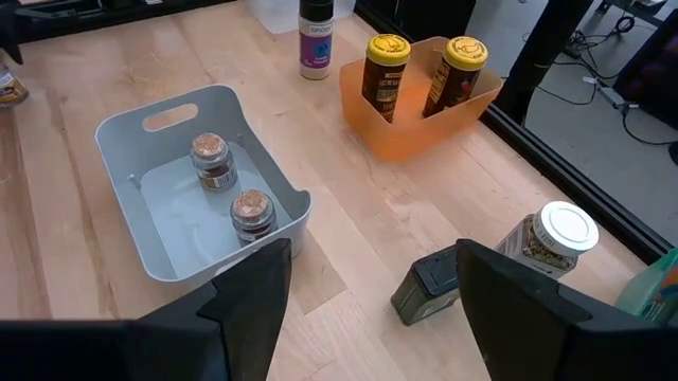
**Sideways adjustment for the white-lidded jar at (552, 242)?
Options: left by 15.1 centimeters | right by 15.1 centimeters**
right by 15.1 centimeters

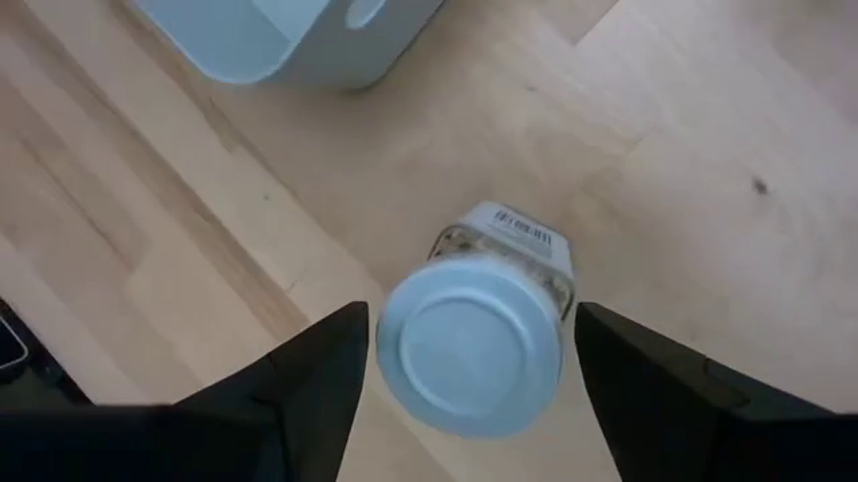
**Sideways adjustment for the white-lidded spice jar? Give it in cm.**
Left by 0.2 centimeters

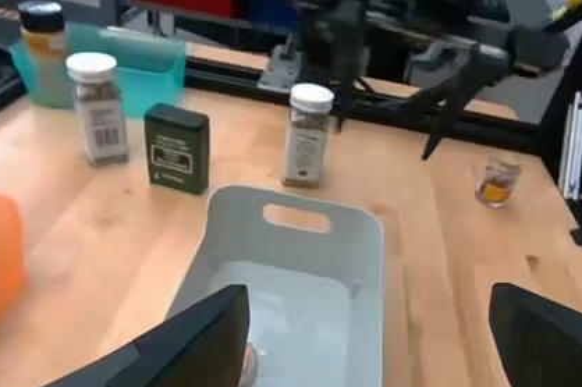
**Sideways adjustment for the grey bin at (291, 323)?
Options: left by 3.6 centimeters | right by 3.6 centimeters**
left by 3.6 centimeters

